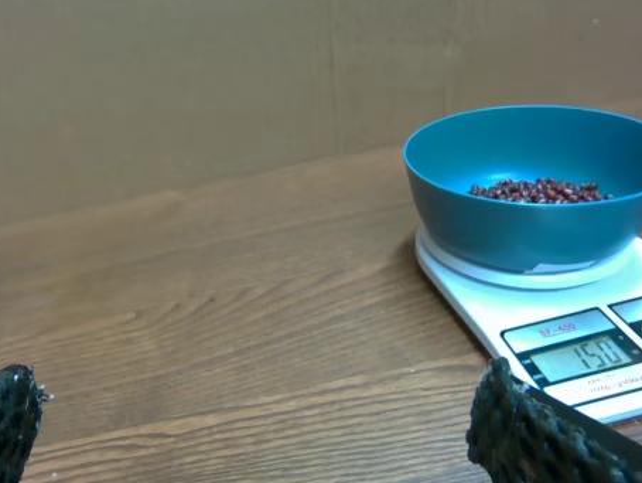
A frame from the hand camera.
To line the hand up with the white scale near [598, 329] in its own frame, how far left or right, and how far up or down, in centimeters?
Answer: It's 20.4 cm right and 10.4 cm down in the gripper's frame.
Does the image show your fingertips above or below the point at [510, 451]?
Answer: The fingertips appear above the point at [510, 451] in the image.
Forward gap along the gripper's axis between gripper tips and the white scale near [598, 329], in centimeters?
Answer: 15.1 cm forward.
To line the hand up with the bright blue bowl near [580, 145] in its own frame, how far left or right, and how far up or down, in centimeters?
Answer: Shift 24.9 cm right and 2.6 cm down.
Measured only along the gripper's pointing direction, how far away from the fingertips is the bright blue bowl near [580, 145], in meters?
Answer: 0.280 m.
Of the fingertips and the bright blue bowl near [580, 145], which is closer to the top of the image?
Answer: The bright blue bowl near [580, 145] is nearer the top of the image than the fingertips.
